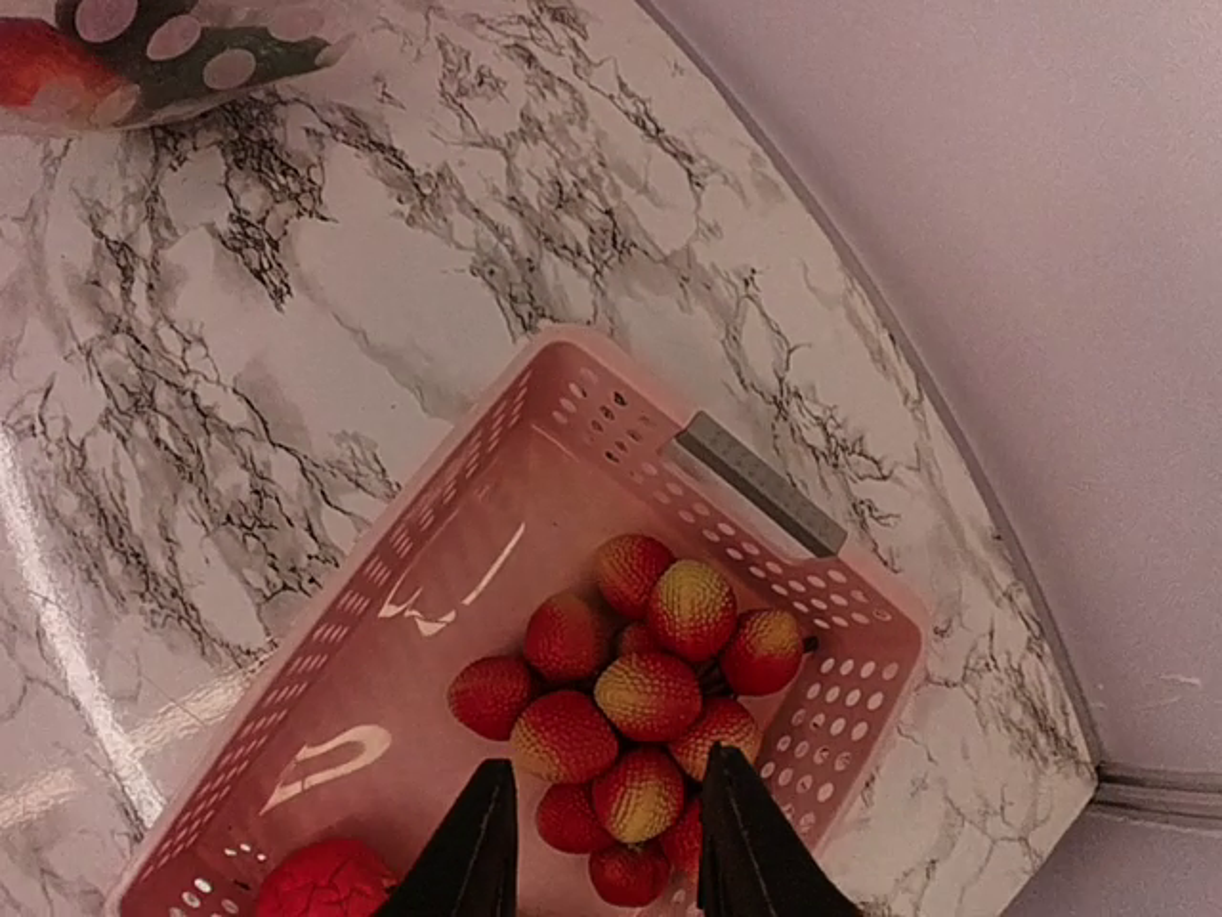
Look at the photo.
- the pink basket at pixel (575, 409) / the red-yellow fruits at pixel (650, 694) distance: 122 mm
